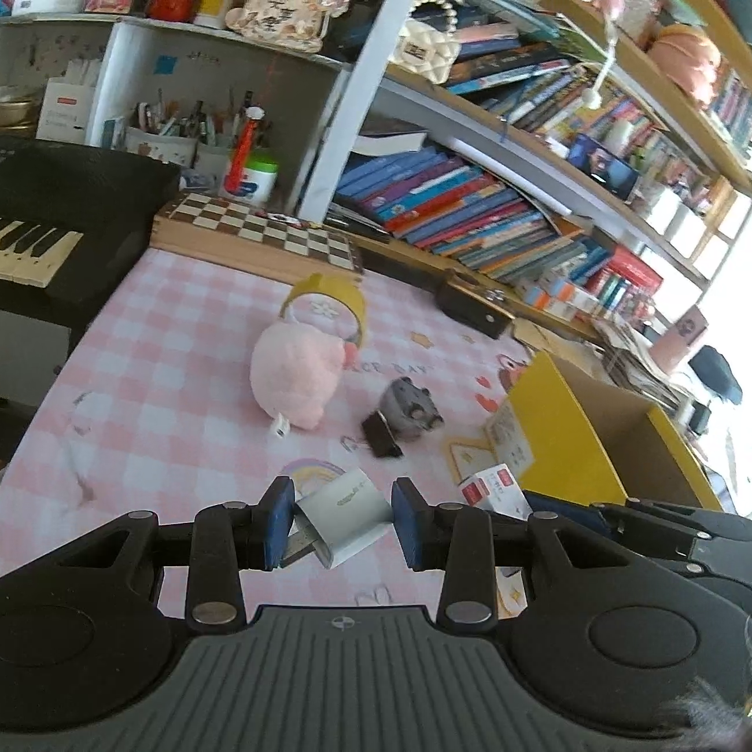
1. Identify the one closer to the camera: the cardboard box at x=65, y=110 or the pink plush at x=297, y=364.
pink plush
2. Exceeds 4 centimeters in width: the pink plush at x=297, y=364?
Yes.
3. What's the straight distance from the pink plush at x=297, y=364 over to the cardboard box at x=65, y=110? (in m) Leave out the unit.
0.702
